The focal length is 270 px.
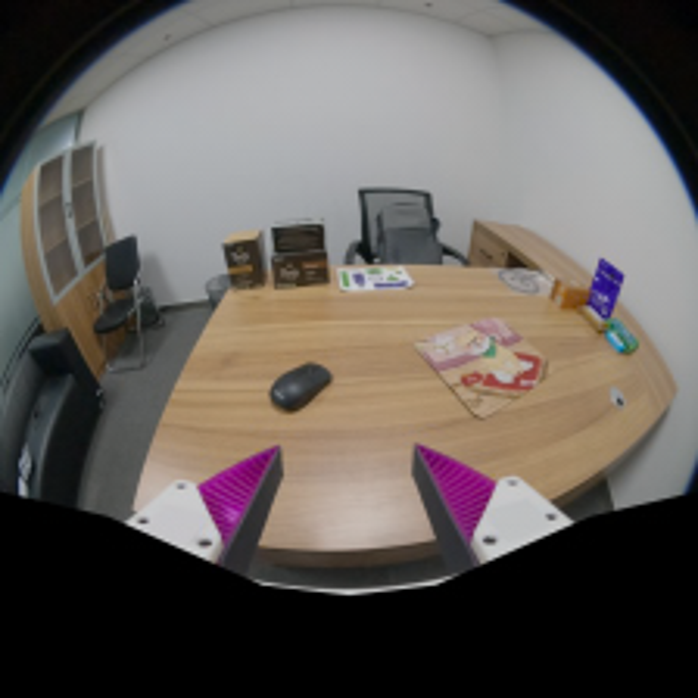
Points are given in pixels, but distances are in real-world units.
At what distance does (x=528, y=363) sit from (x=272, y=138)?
1826 mm

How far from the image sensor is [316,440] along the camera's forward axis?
0.365 meters

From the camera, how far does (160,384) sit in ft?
4.562

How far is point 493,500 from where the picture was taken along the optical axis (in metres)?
0.084

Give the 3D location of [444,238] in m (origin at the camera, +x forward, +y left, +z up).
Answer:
(1.809, -0.694, 0.802)

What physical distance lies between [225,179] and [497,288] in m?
1.766

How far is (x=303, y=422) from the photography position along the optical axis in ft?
1.281

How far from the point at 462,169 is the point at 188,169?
6.337ft

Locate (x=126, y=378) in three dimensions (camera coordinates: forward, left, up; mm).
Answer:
(1413, 1571, -219)

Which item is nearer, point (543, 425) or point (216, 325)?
point (543, 425)

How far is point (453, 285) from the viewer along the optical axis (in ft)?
2.346

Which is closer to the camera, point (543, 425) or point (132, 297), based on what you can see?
point (543, 425)

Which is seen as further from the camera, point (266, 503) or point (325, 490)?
point (325, 490)

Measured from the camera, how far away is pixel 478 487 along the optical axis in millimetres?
99

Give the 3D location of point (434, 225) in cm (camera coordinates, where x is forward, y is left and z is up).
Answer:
(128.6, -44.8, 63.9)

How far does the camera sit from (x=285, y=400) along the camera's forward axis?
1.295 ft

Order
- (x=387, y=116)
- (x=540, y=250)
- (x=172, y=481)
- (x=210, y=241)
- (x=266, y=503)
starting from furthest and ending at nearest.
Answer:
(x=210, y=241), (x=387, y=116), (x=540, y=250), (x=172, y=481), (x=266, y=503)

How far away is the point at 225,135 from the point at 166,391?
170.0 centimetres

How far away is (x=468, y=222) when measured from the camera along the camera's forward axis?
1.727 m

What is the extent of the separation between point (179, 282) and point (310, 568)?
7.114ft

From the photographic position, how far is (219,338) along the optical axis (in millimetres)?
547

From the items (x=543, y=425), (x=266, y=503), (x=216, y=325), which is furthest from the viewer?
(x=216, y=325)

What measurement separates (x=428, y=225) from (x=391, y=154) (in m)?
0.656
